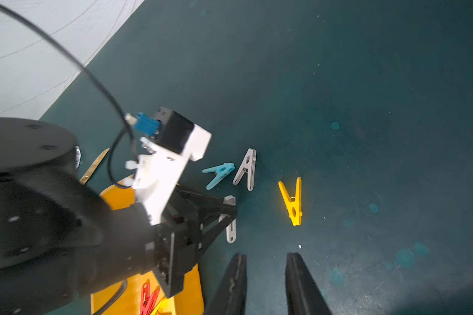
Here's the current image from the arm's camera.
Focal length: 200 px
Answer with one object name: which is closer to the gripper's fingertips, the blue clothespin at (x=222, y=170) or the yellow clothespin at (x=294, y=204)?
yellow clothespin

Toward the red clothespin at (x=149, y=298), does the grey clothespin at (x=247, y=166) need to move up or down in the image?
down

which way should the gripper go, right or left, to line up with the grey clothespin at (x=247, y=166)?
left

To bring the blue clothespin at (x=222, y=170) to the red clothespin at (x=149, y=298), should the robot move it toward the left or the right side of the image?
left

